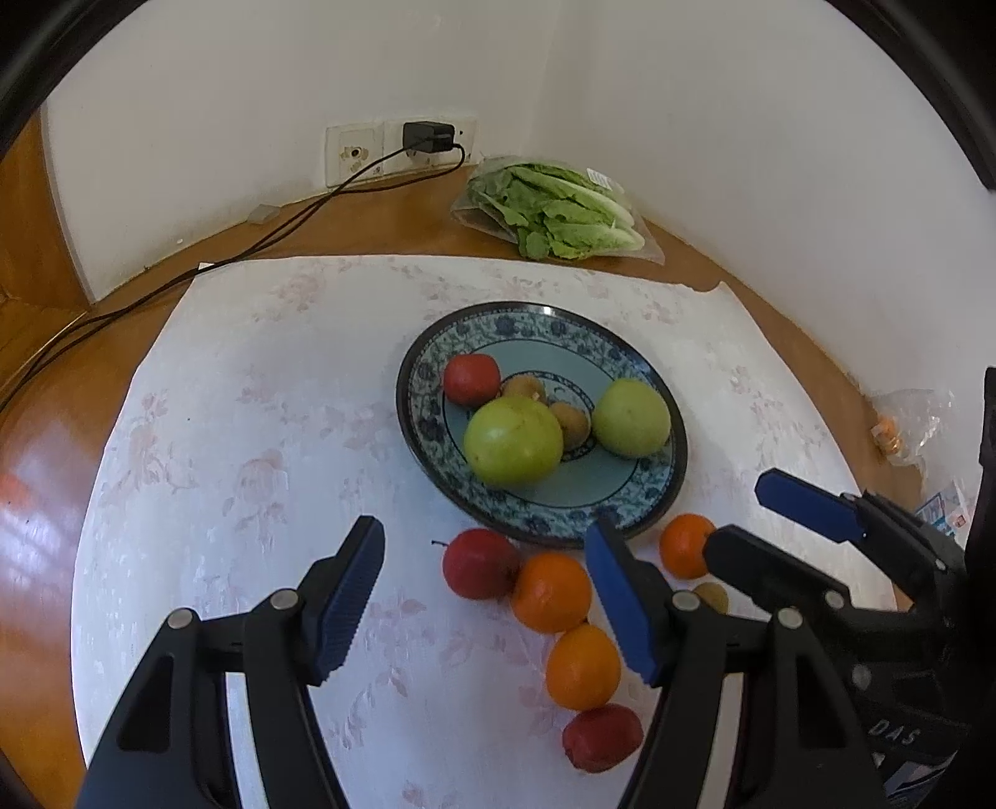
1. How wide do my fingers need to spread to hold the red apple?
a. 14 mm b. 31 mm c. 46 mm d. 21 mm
b.
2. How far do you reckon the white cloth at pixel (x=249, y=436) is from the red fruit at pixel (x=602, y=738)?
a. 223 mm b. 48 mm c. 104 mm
a.
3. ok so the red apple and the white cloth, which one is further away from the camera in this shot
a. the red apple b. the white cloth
b.
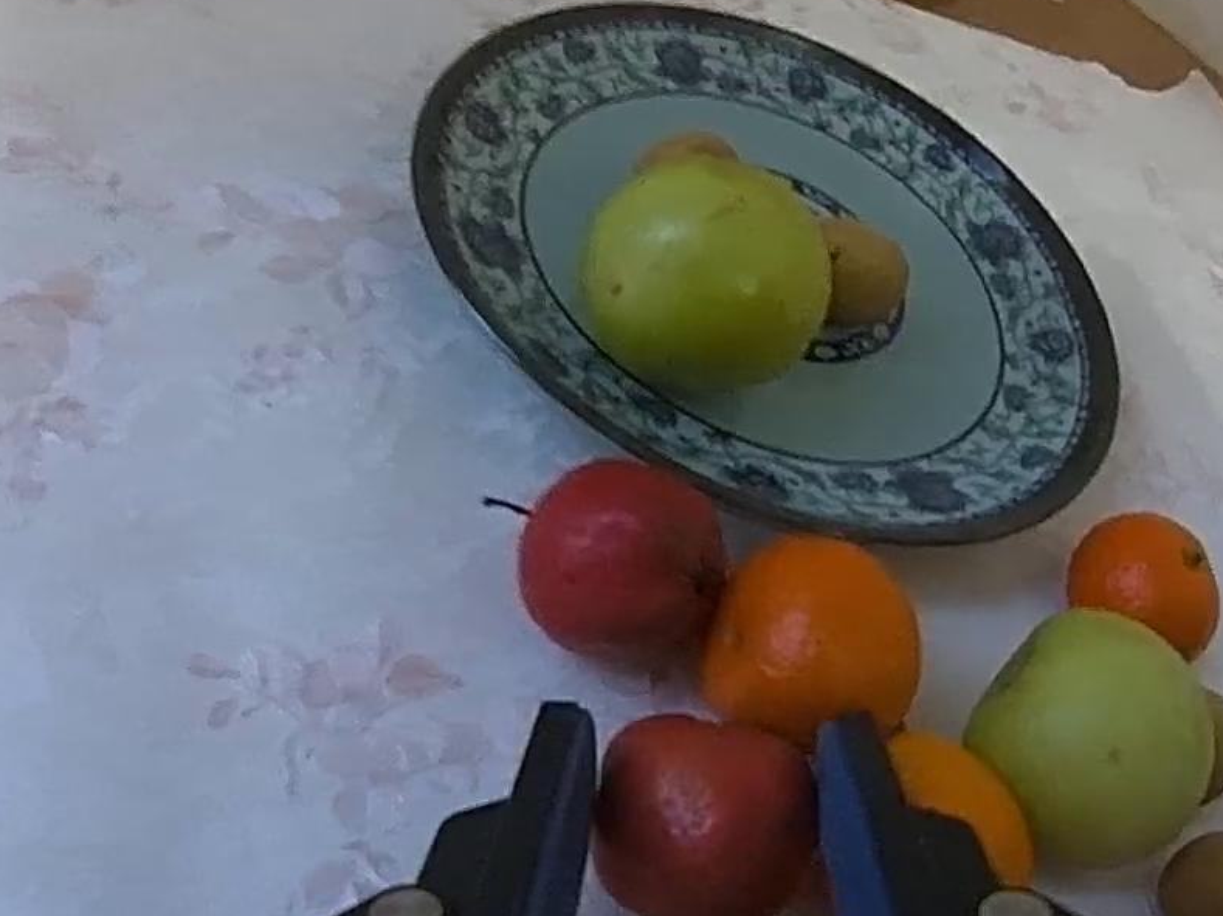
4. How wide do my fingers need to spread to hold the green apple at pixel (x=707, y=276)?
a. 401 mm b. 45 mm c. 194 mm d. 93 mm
b.
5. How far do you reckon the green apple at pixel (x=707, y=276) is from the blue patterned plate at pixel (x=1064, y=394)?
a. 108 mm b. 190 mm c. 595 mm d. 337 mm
a.
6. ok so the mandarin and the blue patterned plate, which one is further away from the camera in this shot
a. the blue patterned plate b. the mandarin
a.
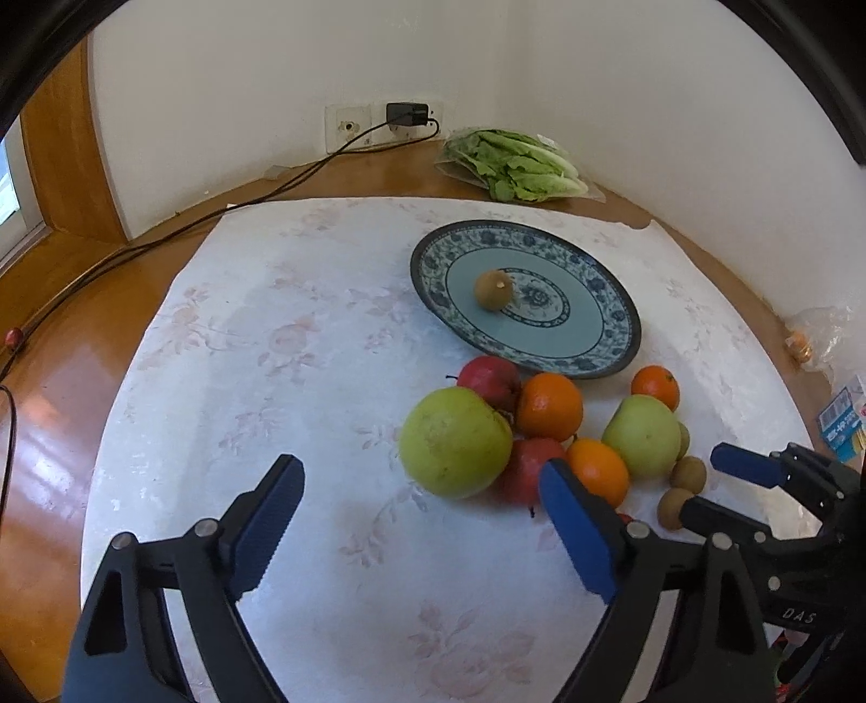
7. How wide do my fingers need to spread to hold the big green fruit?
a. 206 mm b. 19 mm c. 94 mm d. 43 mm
d.
